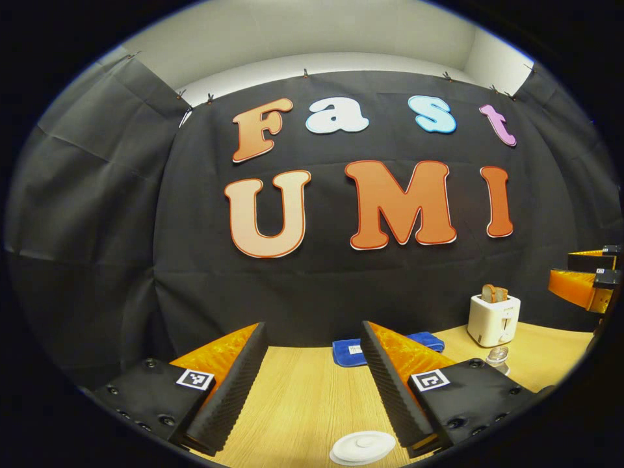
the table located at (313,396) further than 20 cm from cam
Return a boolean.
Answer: true
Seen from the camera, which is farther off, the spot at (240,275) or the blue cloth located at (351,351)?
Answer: the spot at (240,275)
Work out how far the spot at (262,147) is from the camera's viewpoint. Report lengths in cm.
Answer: 69.5 cm
